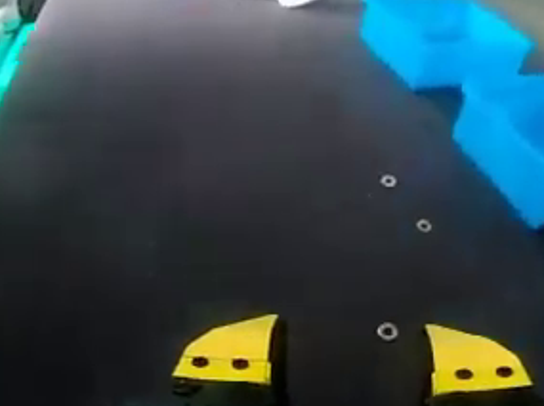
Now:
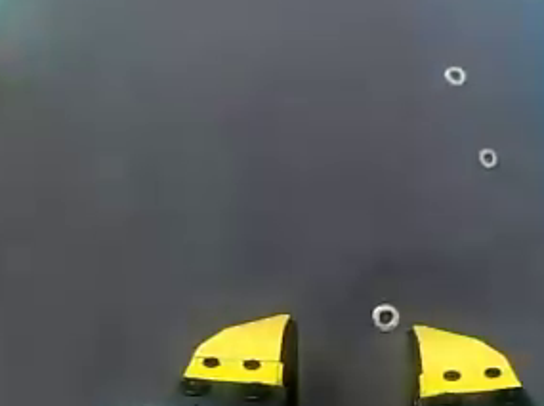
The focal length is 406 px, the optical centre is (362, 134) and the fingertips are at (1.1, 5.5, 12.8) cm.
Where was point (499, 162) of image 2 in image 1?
[432, 228]
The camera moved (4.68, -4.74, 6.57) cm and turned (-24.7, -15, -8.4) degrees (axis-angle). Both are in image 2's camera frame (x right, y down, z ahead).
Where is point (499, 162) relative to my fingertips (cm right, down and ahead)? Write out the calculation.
Same point in image 1: (432, 228)
Lens distortion: small
Corrected for the turn = (432, 228) rotated by (24.7, 15, 8.4) degrees = (546, 69)
Shift in y = 69 - 162 = -93 px
Pixels from centre = 69 - 134 = -65 px
Depth = (focal length · move down - pixels from centre · move ahead) / shift = (406 · (-4.74) - (-65) · 6.57) / (-93) = (-1924.44 - (-427.05)) / (-93) = -1497.39 / (-93) = 16.1 cm
Right of the camera ≈ 5.6 cm
Down from the camera ≈ 1.2 cm
Offset = (right, down, depth) - fingertips = (5.6, 1.2, 16.1) - (1.1, 5.5, 12.8) = (4.5, -4.3, 3.3) cm
Between the fingers? no
